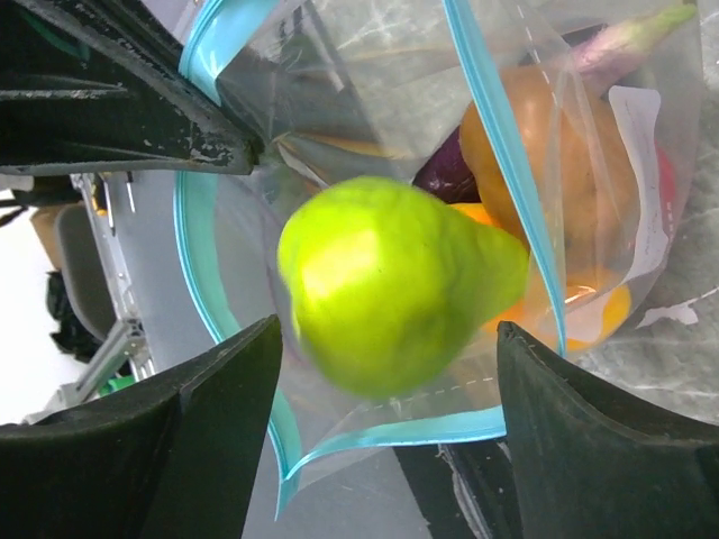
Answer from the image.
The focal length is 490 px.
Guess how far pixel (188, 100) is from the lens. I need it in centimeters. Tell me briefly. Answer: Pixel (188, 100) sits about 14 cm away.
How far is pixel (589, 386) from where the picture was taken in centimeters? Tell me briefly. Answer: Its depth is about 9 cm.
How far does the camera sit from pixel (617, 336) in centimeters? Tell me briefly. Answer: I'd estimate 29 cm.
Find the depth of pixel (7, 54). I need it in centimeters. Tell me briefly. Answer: I'd say 14 cm.
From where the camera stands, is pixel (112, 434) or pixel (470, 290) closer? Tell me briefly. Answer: Pixel (112, 434), I think.
